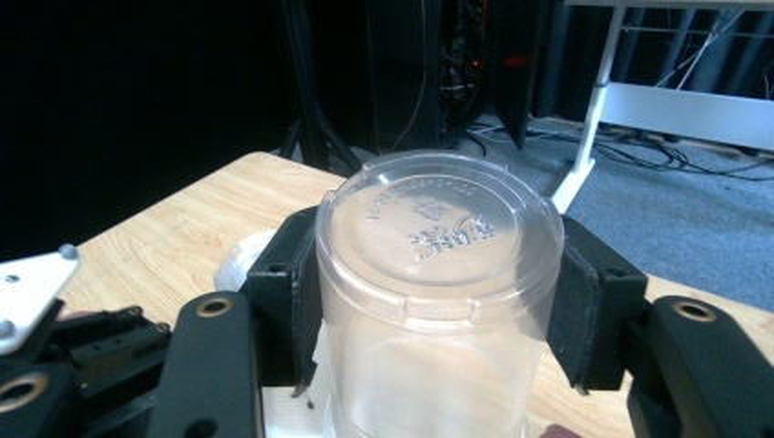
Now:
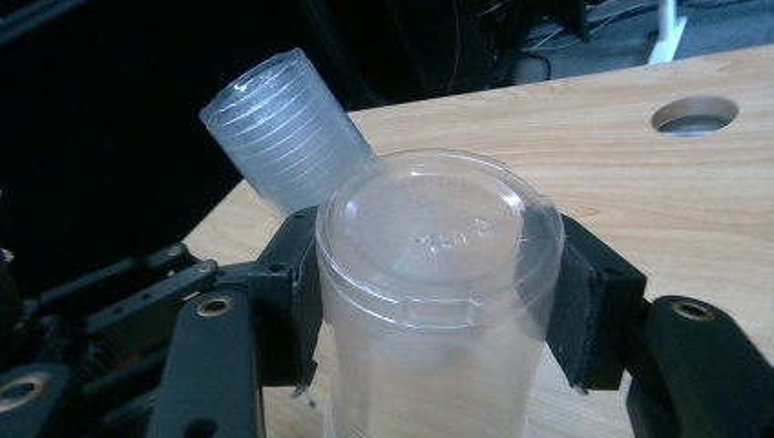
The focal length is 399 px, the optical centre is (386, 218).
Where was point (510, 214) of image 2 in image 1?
moved
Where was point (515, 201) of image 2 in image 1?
moved
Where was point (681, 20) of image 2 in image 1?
[591, 161]
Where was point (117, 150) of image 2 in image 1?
[24, 85]
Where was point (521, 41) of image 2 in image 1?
[469, 121]
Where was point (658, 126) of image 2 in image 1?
hidden
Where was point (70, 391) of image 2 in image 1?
on the gripper
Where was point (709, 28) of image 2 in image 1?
[608, 176]
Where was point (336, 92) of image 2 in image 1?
[290, 105]
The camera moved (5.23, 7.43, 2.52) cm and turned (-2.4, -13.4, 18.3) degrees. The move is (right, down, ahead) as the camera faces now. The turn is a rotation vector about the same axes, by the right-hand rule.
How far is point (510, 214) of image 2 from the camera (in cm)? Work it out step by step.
In image 1: it moved, so can't triangulate
Depth: about 8.5 cm
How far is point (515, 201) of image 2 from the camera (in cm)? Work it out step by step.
In image 1: it moved, so can't triangulate
Depth: about 8.8 cm
